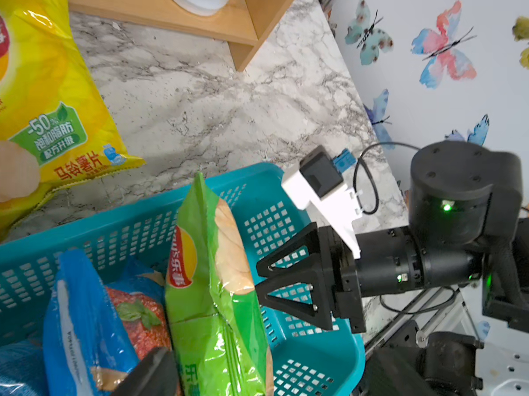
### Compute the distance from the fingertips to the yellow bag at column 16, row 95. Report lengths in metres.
0.281

